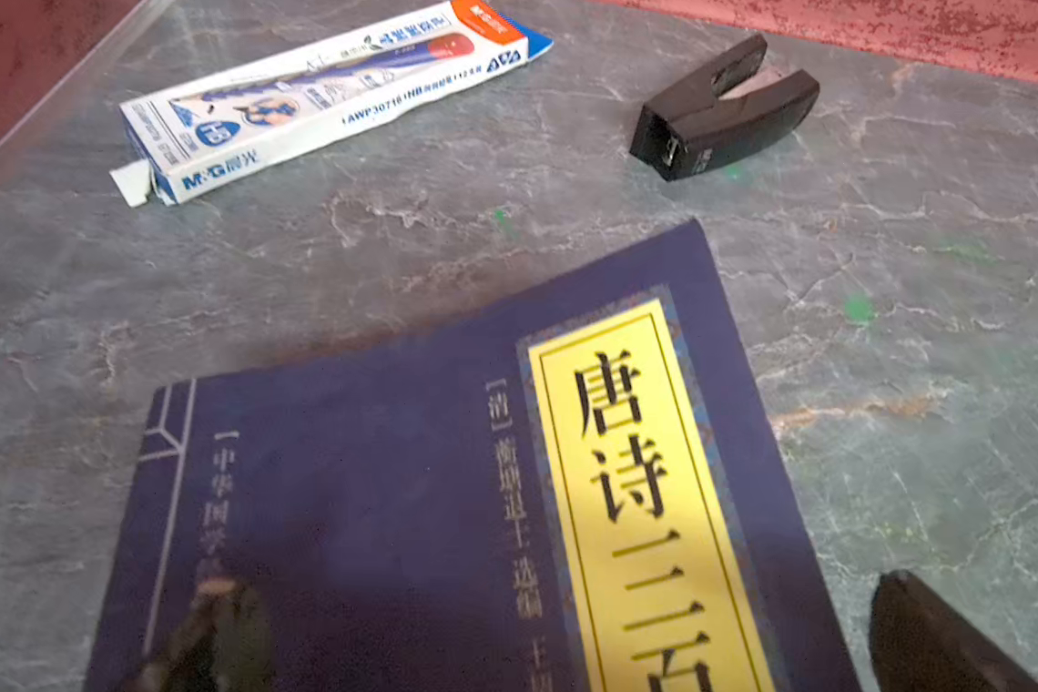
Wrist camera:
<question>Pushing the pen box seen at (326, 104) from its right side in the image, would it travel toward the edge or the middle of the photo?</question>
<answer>the edge</answer>
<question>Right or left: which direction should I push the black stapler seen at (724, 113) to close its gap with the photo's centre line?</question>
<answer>left</answer>
